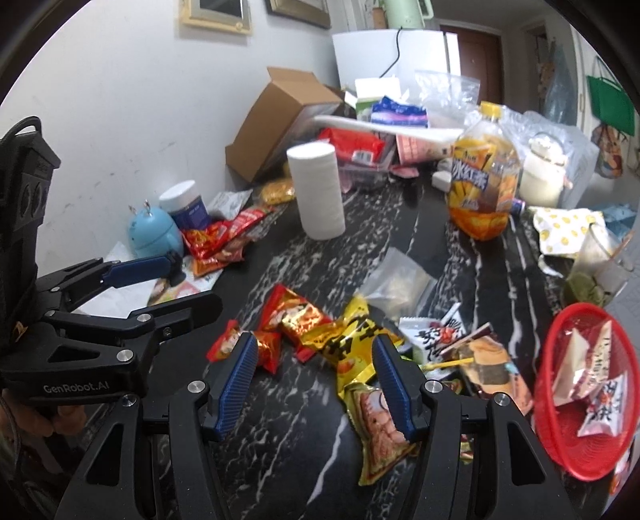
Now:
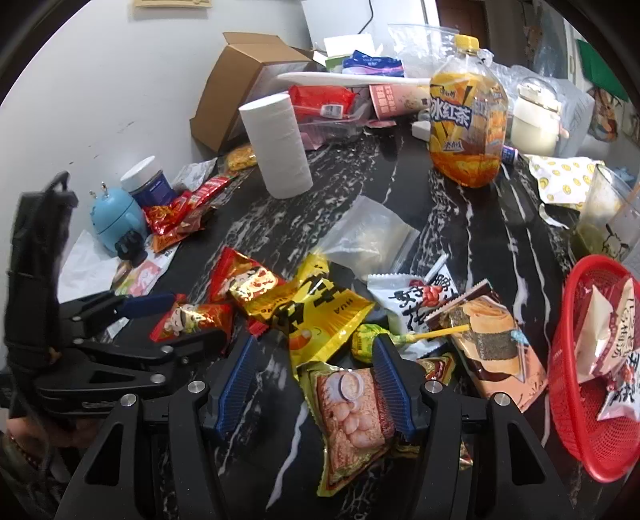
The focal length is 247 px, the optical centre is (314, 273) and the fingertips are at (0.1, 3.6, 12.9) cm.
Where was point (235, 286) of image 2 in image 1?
[287, 318]
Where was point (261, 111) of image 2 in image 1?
[310, 162]
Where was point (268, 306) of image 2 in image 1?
[319, 337]
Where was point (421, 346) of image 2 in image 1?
[437, 373]
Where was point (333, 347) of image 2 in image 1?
[369, 372]
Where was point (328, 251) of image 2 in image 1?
[368, 297]
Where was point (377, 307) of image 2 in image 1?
[404, 342]
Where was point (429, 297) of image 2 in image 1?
[444, 336]
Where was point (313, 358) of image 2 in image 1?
[354, 380]
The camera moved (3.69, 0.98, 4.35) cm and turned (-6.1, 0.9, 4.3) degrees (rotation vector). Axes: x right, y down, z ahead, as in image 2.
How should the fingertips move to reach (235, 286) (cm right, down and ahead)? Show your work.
In image 1: (287, 318)
Lens distortion: small
Corrected for the turn = (287, 318) rotated by (6.1, -0.9, -4.3) degrees = (286, 293)
Parallax in x = 286 - 235 = 51 px
Pixels from centre = 286 - 314 = -28 px
Depth = (focal length * move right - pixels from centre * move ahead) / parallax = (247 * 3.69 - (-28) * 4.35) / 51 = (911.43 - (-121.8)) / 51 = 1033.23 / 51 = 20.3 cm
Right of the camera: about -6.7 cm
Down from the camera: about 1.1 cm
Offset = (right, down, depth) - fingertips = (-6.7, 1.1, 20.3) - (0.1, 3.6, 12.9) = (-6.8, -2.5, 7.4) cm
Would the fingertips close on that exact spot? no
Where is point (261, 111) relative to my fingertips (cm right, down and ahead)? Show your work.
In image 1: (310, 162)
Lens distortion: too large to triangulate
Depth: about 22.2 cm
Right of the camera: about -5.8 cm
Down from the camera: about -17.6 cm
Offset = (right, down, depth) - fingertips = (-5.8, -17.6, 22.2) - (0.1, 3.6, 12.9) = (-5.9, -21.2, 9.3) cm
Would the fingertips close on that exact spot? no
